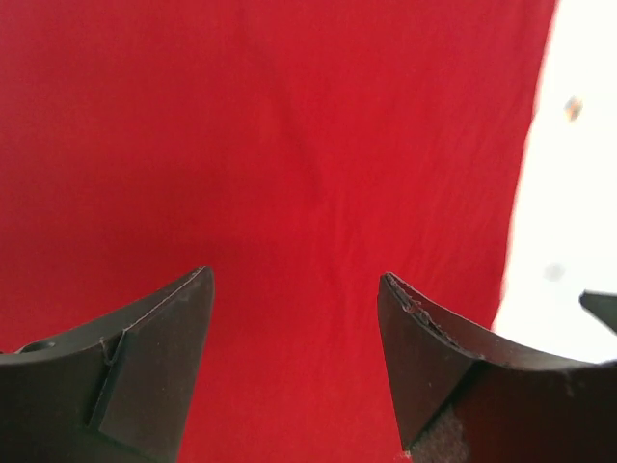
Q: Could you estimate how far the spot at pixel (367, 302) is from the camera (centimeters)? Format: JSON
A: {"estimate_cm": 34.5}
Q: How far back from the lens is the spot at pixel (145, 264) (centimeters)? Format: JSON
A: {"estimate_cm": 24.3}
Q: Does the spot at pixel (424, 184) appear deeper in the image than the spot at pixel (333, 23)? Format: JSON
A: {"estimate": true}
